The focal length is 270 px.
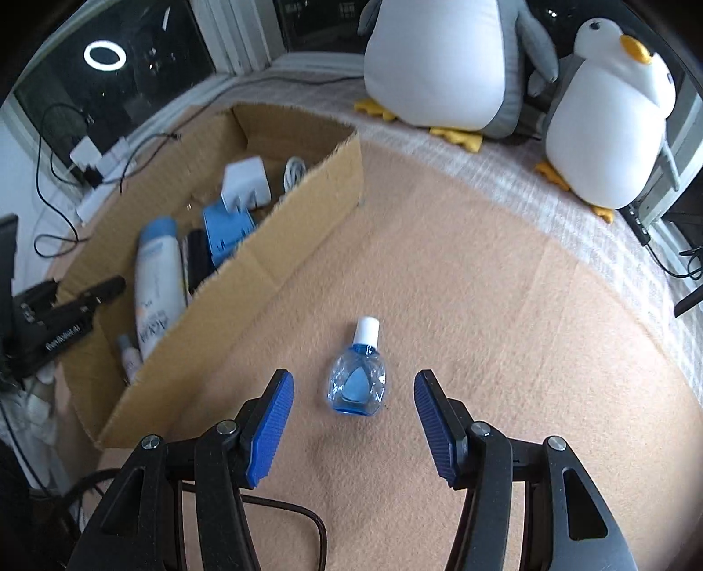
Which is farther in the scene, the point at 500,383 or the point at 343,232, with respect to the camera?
the point at 343,232

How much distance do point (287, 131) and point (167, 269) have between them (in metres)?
0.148

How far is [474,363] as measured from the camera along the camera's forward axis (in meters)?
0.151

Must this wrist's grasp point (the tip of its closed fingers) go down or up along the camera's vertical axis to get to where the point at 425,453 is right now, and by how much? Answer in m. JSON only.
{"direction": "down", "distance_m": 0.048}

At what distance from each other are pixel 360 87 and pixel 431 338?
35.7cm

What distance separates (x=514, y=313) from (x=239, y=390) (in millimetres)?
187

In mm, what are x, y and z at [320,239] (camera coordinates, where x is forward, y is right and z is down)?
(179, -22, -45)

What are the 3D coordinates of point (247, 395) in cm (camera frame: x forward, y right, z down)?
(15.6, -6.6, 5.7)

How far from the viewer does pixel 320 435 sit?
0.144 metres

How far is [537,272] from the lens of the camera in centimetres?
16.8

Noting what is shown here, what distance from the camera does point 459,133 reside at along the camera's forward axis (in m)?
0.222

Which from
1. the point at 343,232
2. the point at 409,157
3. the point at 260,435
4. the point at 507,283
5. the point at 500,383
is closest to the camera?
the point at 260,435

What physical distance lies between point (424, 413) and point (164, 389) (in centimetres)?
13.5

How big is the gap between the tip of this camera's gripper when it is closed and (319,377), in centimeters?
3.5

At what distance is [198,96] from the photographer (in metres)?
0.349

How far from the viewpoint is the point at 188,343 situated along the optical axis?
119 mm

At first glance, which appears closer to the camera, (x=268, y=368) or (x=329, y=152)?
(x=268, y=368)

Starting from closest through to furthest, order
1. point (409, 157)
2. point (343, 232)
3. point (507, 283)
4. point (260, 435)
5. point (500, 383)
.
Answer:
point (260, 435)
point (500, 383)
point (507, 283)
point (343, 232)
point (409, 157)

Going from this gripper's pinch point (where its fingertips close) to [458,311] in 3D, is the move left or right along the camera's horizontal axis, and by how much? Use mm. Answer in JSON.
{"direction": "right", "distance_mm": 66}

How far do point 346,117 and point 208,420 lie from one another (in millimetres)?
325

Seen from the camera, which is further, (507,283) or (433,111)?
(433,111)

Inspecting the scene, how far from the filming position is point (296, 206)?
0.135m

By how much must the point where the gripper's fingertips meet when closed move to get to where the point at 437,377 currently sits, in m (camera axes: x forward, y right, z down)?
(0.021, 0.049, 0.006)

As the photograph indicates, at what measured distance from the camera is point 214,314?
0.416ft

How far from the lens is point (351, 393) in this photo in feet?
0.464

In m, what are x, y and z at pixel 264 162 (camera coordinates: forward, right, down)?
(0.226, -0.085, -0.138)

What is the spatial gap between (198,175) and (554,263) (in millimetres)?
332
